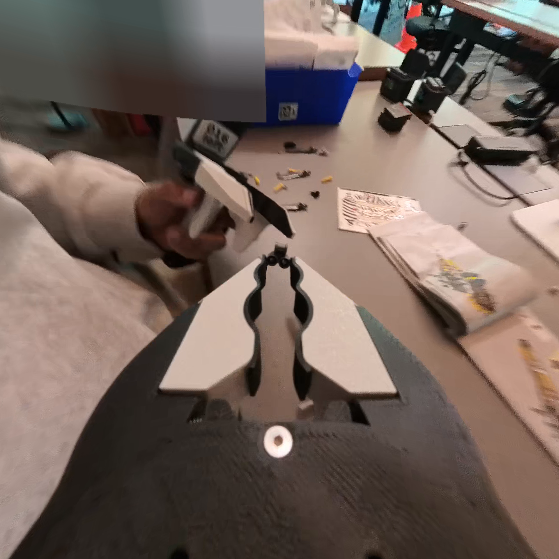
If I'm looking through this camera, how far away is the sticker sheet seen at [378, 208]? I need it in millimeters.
397
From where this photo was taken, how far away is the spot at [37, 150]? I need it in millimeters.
1482
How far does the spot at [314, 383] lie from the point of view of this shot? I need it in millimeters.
71
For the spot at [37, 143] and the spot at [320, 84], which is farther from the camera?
spot at [37, 143]
